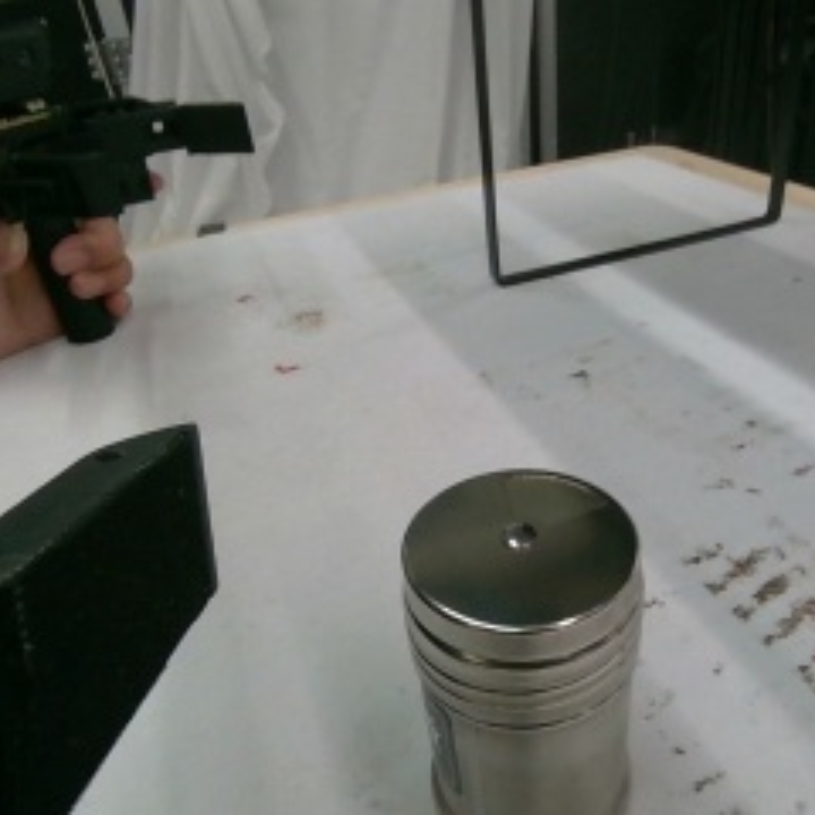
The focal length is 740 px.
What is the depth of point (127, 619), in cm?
7.2
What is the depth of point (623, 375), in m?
0.324
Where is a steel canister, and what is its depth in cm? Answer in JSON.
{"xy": [521, 636], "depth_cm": 10.8}
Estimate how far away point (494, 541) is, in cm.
12.4
